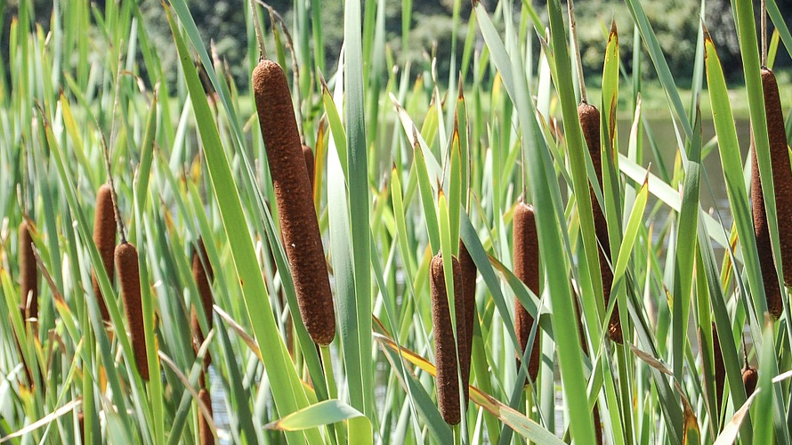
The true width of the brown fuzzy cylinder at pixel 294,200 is 2.0 cm.
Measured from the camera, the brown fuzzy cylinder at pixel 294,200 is 86.2 cm away.
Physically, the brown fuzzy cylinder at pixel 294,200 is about 17.0 cm in length.
